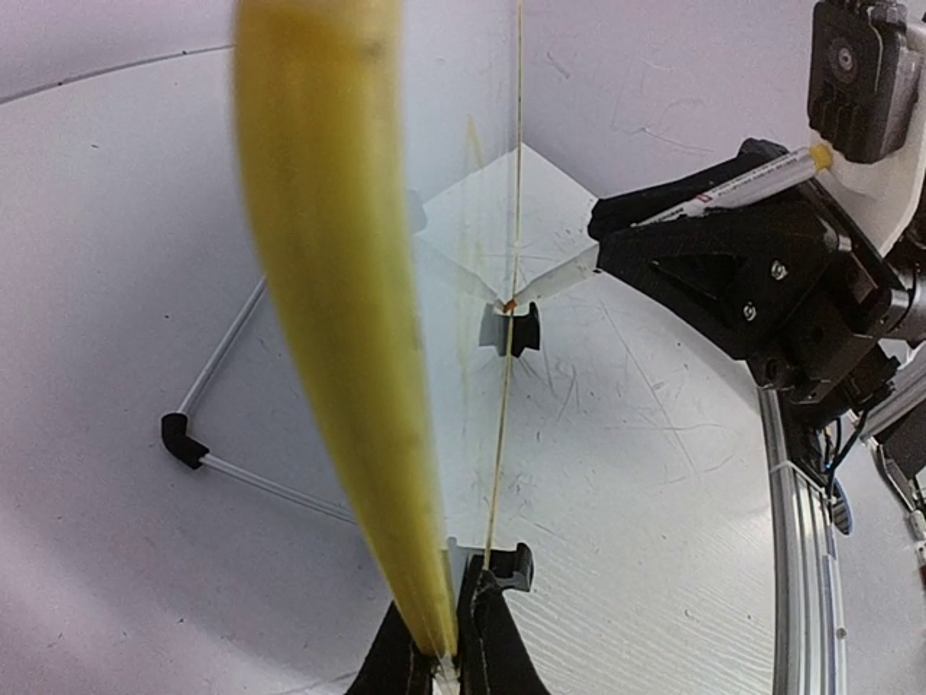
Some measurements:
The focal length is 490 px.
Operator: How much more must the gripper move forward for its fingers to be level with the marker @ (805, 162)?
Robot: Roughly 8 cm ahead of the tips.
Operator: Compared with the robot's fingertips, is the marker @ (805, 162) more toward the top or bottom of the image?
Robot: The marker @ (805, 162) is closer to the top edge than the robot's fingertips.
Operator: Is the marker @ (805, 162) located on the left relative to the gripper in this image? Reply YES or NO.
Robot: NO
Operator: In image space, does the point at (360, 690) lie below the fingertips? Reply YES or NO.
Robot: YES.
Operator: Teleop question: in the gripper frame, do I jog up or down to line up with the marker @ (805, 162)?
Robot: Shift up.
